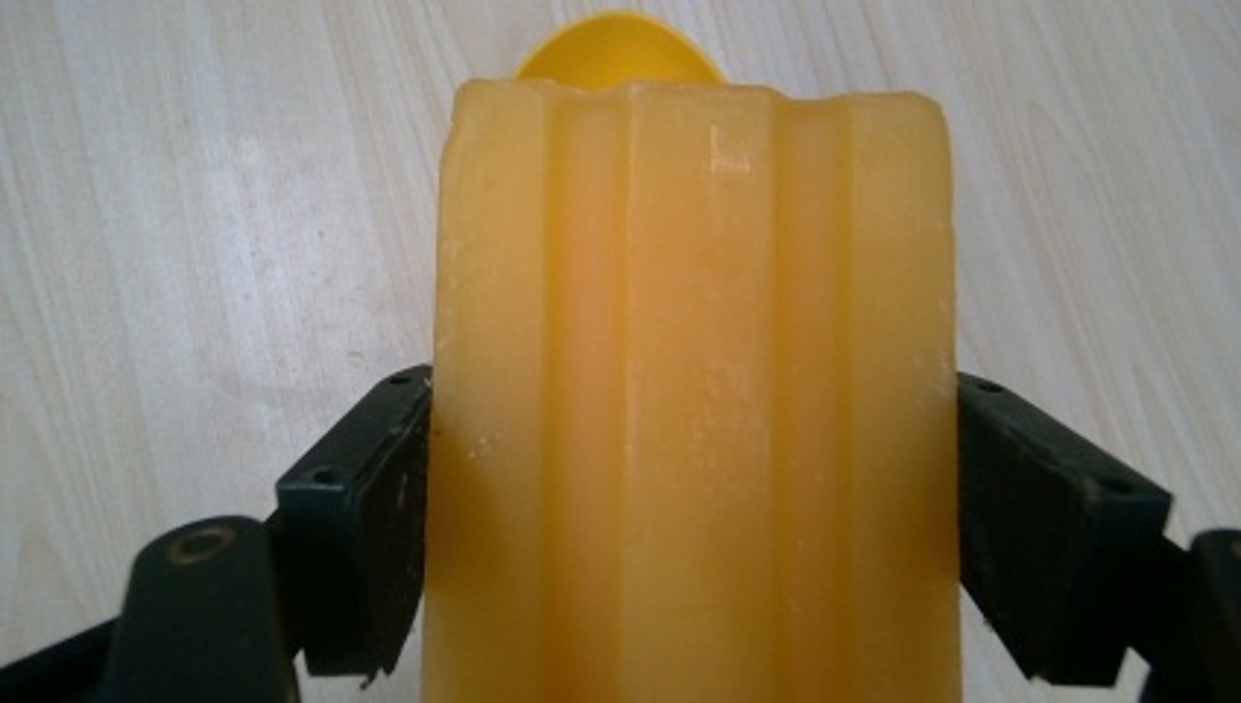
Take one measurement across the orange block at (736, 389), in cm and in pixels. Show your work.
Physical size ≈ 6.8 cm
Edges: (434, 389), (955, 389)
Size in the image = 955 − 434 = 521 px
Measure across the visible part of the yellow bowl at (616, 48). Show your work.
Physical size ≈ 3.9 cm
Edges: (530, 54), (693, 46)
Size in the image = √((693 − 530)² + (54 − 46)²) = 163 px
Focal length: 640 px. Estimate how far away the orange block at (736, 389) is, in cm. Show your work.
Distance = focal length × physical size ÷ size in the image = 640 × 6.8 ÷ 521 = 8.4 cm
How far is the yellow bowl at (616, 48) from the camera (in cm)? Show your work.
Distance = focal length × physical size ÷ size in the image = 640 × 3.9 ÷ 163 = 15.3 cm
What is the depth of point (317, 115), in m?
0.207
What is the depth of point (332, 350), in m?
0.199
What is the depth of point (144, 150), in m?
0.203
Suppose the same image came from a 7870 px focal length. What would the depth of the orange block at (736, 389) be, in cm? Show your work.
Distance = focal length × physical size ÷ size in the image = 7870 × 6.8 ÷ 521 = 102.7 cm
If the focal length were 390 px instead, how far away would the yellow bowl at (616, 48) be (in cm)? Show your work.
Distance = focal length × physical size ÷ size in the image = 390 × 3.9 ÷ 163 = 9.3 cm
